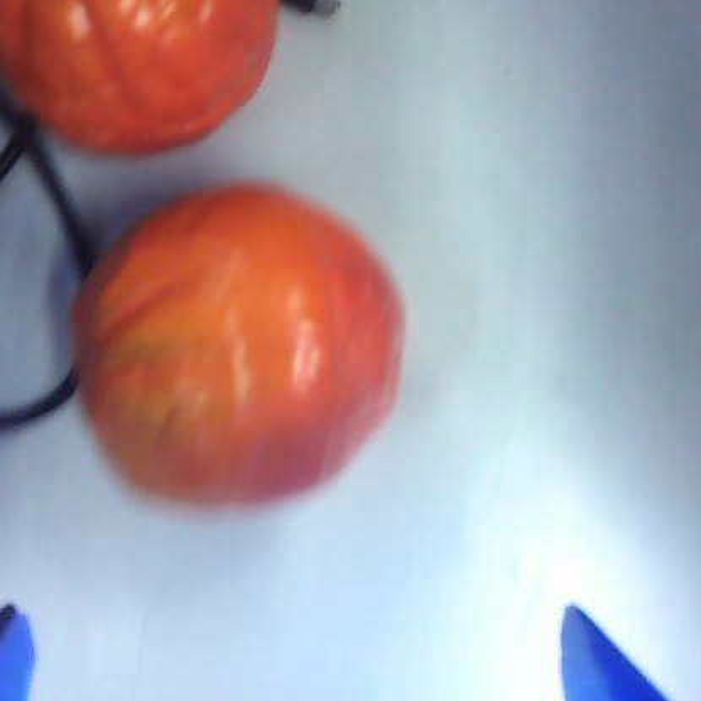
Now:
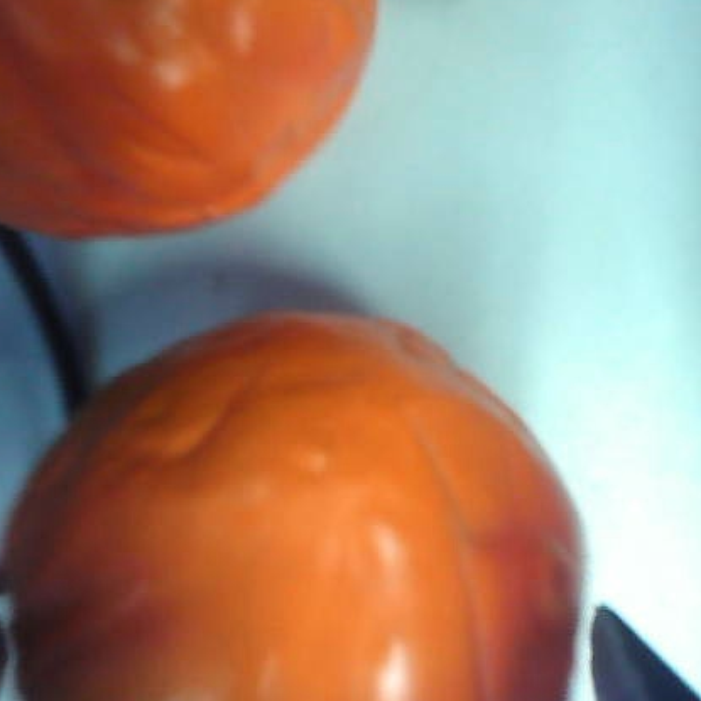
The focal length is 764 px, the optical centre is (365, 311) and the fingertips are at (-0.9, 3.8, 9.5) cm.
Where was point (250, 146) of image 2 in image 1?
[208, 85]
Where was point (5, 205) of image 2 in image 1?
[73, 120]
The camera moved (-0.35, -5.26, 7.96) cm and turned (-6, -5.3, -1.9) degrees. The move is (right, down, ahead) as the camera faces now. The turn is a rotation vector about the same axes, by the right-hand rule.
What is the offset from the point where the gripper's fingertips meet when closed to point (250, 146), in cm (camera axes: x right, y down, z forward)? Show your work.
Same point in image 1: (208, 85)
Lens distortion: small
Without the rotation = (208, 85) rotated by (6, 5.3, 1.9) degrees = (285, -5)
Parallax in y = -5 - 146 = -151 px
Pixels from centre = -5 - 311 = -316 px
Depth = (focal length · move down - pixels from centre · move ahead) / parallax = (764 · (-5.26) - (-316) · 7.96) / (-151) = (-4018.64 - (-2515.36)) / (-151) = -1503.28 / (-151) = 10.0 cm
Right of the camera = (x - centre x) · depth / focal length = (250 - 365) · 10.0 / 764 = -1.5 cm
Down from the camera = (y - centre y) · depth / focal length = (146 - 311) · 10.0 / 764 = -2.2 cm
Offset = (right, down, depth) - fingertips = (-1.5, -2.2, 10.0) - (-0.9, 3.8, 9.5) = (-0.6, -6.0, 0.5) cm
Between the fingers? no
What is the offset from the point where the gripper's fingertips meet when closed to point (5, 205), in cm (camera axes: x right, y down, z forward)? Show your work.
Same point in image 1: (73, 120)
Lens distortion: small
Without the rotation = (73, 120) rotated by (6, 5.3, 1.9) degrees = (151, 31)
Parallax in y = 31 - 205 = -174 px
Pixels from centre = 31 - 311 = -280 px
Depth = (focal length · move down - pixels from centre · move ahead) / parallax = (764 · (-5.26) - (-280) · 7.96) / (-174) = (-4018.64 - (-2228.8)) / (-174) = -1789.84 / (-174) = 10.3 cm
Right of the camera = (x - centre x) · depth / focal length = (5 - 365) · 10.3 / 764 = -4.9 cm
Down from the camera = (y - centre y) · depth / focal length = (205 - 311) · 10.3 / 764 = -1.4 cm
Offset = (right, down, depth) - fingertips = (-4.9, -1.4, 10.3) - (-0.9, 3.8, 9.5) = (-4.0, -5.2, 0.8) cm
Between the fingers? no
